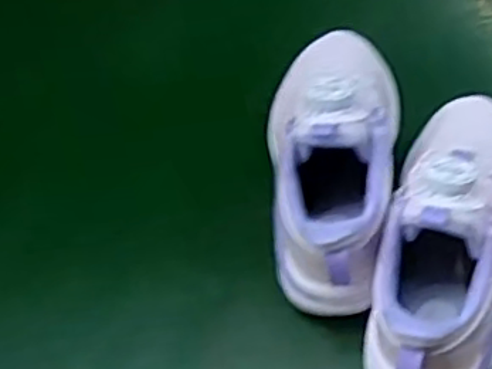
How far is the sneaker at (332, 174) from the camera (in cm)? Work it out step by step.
Edge pixels: (332, 31), (332, 317)
Physical size across the view ~ 18.1 cm
Size in pixels = 317 - 31 = 286 px
Focal length ~ 810 px
Distance from the camera = focal length * physical size / size in pixels = 810 * 18.1 / 286 = 51.3 cm
